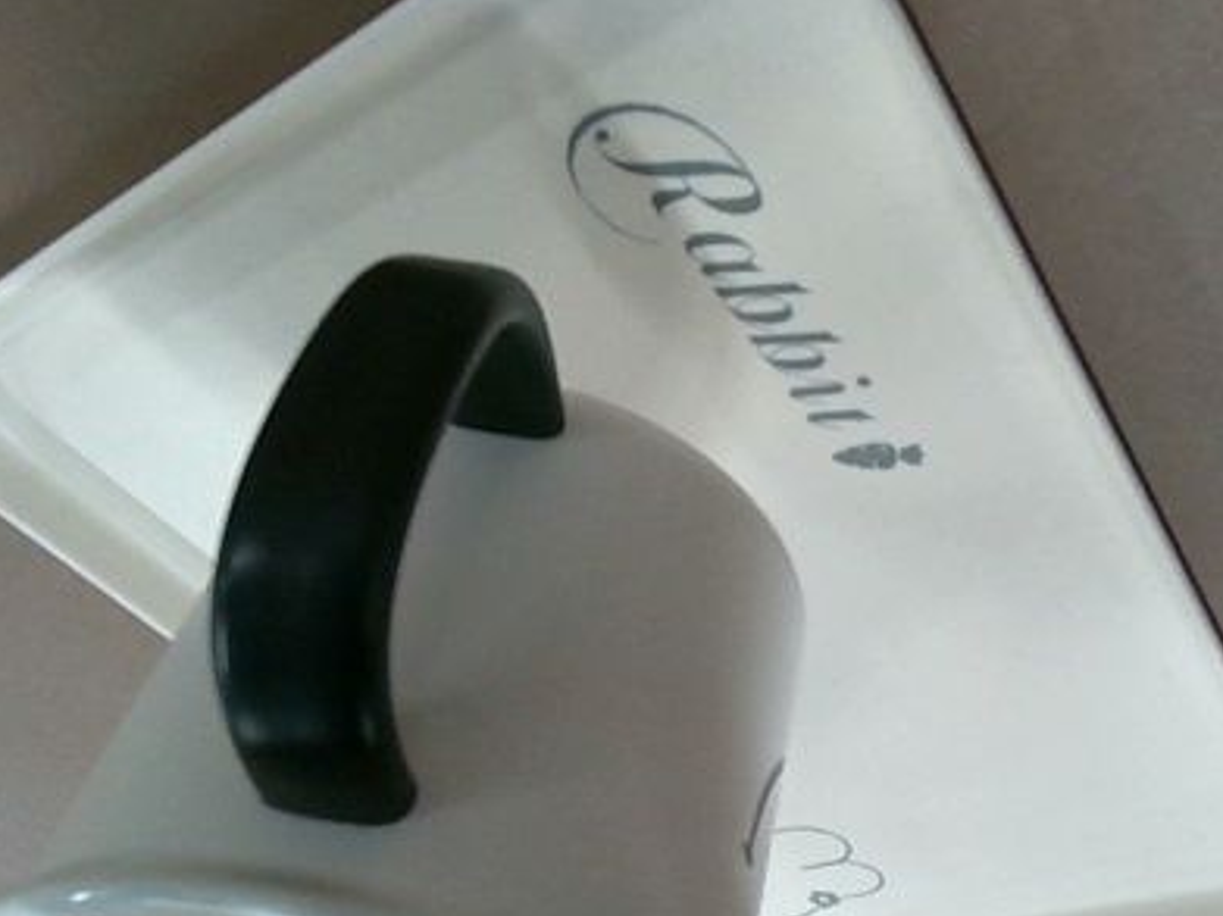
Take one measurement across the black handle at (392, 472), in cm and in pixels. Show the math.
Real size: about 6.0 cm
Edge pixels: (263, 800), (473, 268)
Size in the image = sqrt((473 - 263)^2 + (800 - 268)^2) = 572 px
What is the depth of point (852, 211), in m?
0.20
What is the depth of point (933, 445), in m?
0.23
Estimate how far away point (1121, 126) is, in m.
0.18
